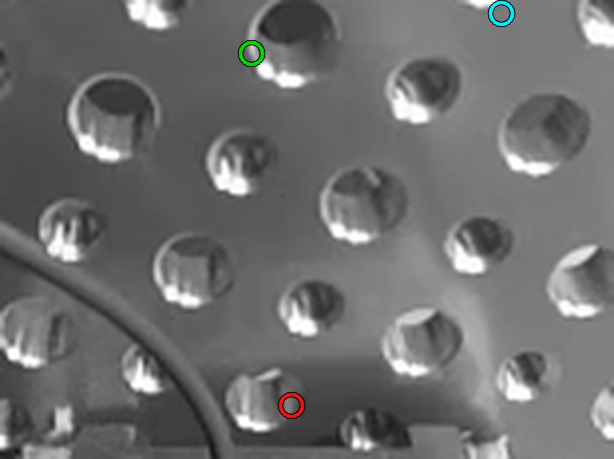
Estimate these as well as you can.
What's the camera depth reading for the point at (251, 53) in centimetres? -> About 12.1 centimetres
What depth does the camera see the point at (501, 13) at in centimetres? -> About 12.2 centimetres
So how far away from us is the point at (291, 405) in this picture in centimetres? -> About 14.4 centimetres
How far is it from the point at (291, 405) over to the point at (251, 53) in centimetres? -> About 4.6 centimetres
